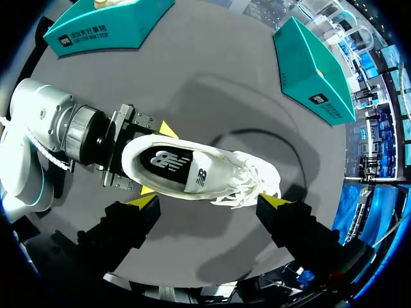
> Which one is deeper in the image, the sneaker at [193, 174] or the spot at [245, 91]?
the spot at [245, 91]
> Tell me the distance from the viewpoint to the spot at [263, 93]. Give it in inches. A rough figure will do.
~12 in
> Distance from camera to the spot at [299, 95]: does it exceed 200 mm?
yes
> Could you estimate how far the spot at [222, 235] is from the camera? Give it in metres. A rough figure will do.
~0.27 m
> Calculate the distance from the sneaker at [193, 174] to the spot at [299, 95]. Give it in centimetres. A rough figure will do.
~38 cm
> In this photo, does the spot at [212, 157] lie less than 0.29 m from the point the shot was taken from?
yes
